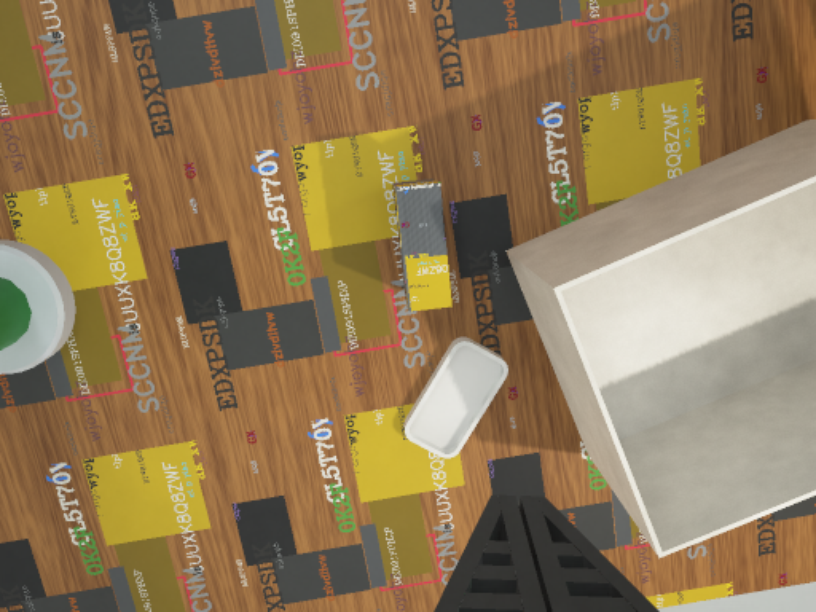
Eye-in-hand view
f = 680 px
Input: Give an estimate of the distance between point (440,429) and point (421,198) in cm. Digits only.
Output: 18.2
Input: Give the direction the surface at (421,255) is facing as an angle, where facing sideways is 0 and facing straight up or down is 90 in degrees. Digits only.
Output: 90
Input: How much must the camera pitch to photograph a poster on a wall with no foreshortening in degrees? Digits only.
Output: 77
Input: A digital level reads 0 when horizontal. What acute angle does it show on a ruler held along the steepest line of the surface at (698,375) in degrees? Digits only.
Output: 0
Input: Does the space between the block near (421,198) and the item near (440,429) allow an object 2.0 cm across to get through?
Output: Yep
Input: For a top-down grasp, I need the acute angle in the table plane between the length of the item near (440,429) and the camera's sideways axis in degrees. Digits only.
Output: 60
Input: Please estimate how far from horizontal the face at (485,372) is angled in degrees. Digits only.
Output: 0
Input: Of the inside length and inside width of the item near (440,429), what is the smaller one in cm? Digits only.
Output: 3.8
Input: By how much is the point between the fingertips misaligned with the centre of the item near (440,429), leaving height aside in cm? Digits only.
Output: 10.6
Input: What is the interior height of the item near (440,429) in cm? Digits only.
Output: 0.8
